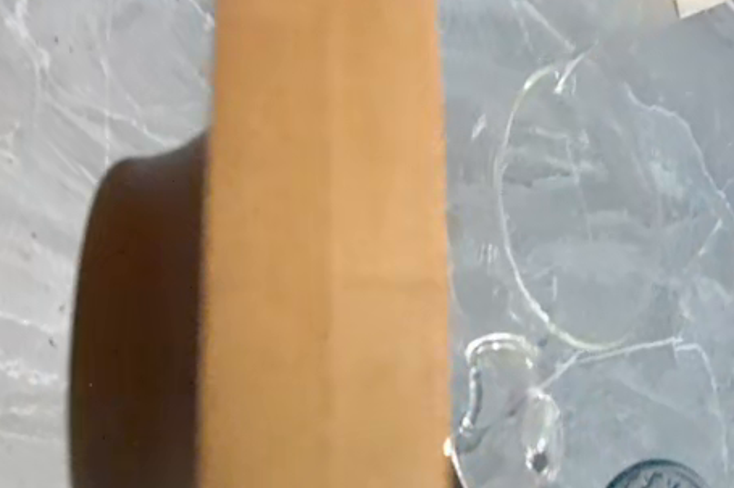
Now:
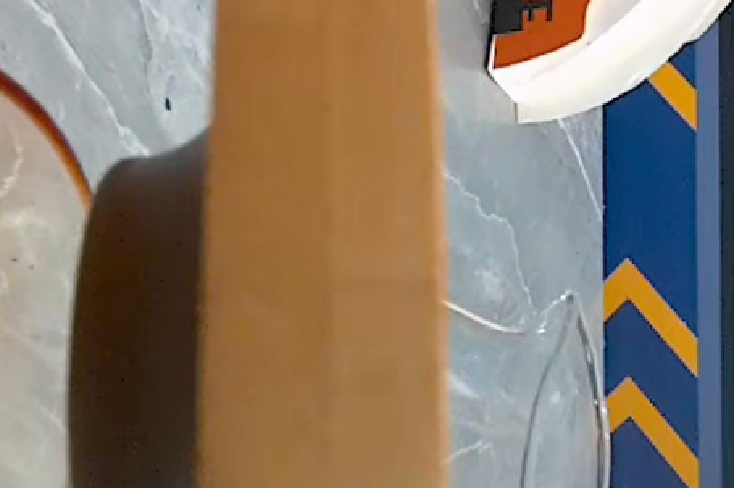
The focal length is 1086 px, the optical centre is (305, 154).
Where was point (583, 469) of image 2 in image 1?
out of view
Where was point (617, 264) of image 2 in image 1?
out of view
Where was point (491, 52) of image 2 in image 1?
out of view
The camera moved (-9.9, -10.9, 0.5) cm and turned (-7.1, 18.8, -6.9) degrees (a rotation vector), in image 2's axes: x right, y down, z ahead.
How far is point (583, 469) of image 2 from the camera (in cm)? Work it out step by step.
Match in image 1: out of view, so can't triangulate
Estimated depth ≈ 69.9 cm
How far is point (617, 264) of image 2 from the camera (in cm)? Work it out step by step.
Match in image 1: out of view, so can't triangulate
Estimated depth ≈ 80.3 cm
